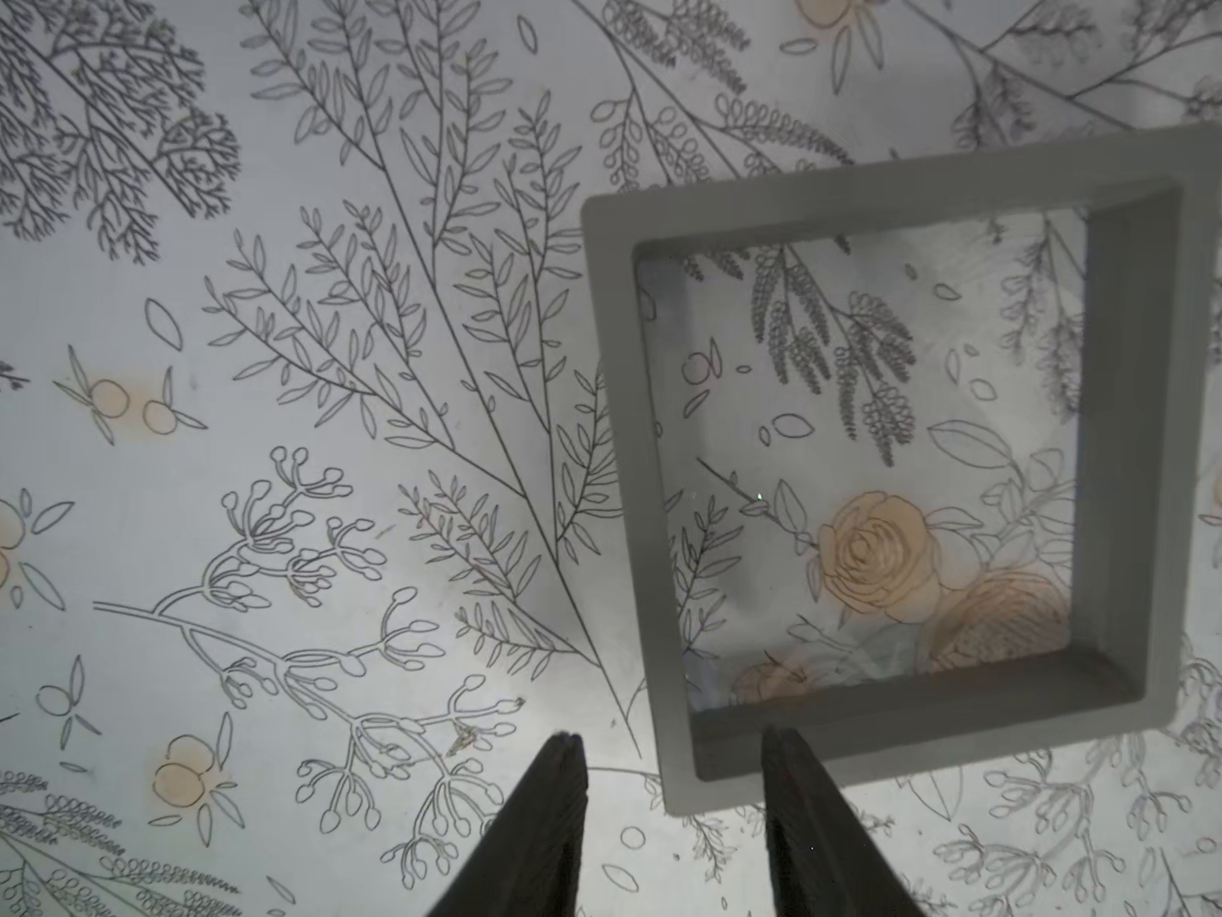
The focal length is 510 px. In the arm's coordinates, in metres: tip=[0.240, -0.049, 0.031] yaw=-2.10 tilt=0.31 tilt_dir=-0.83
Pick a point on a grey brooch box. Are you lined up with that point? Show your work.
Grey brooch box: at (893, 727)
Spot straight below the gripper: (660, 713)
Error right in the picture: about 0.052 m
Error up in the picture: about -0.009 m
Picture right, in the arm's axes = (cos(yaw), sin(yaw)) = (cos(-2.10), sin(-2.10)) = (-0.505, -0.863)
Picture up, in the arm's axes = (-sin(yaw), cos(yaw)) = (0.863, -0.505)
Move = error right * picture right + error up * picture up = 0.052 * (-0.505, -0.863) + (-0.009) * (0.863, -0.505) = (-0.034, -0.040) m
Goal = tip + move = (0.240, -0.049) + (-0.034, -0.040) = (0.206, -0.089) m
Length of the move = sqrt((-0.034)^2 + (-0.040)^2) = 0.052 m
Lined up (within 0.02 m)? 0.052 >= 0.02, so no
